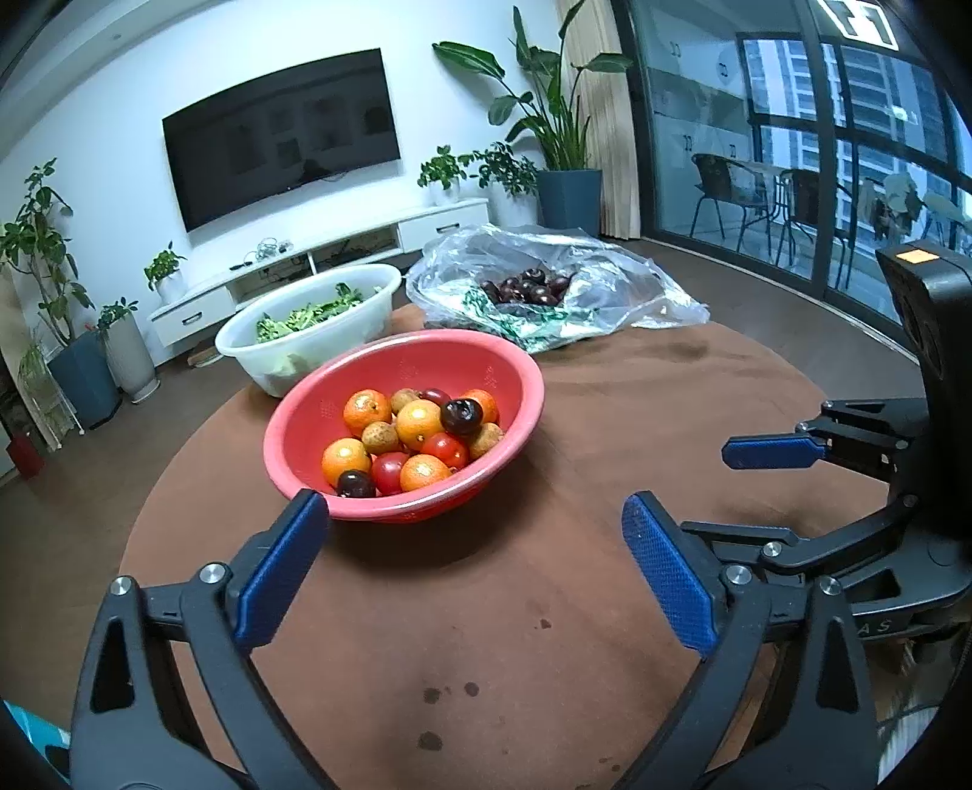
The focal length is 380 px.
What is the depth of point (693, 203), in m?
2.20
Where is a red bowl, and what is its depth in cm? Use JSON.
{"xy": [454, 360], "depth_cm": 30.6}
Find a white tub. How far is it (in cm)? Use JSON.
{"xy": [278, 363], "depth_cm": 32.2}
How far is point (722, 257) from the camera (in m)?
2.02
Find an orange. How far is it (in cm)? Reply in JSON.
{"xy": [366, 407], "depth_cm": 27.9}
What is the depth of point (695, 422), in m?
0.25
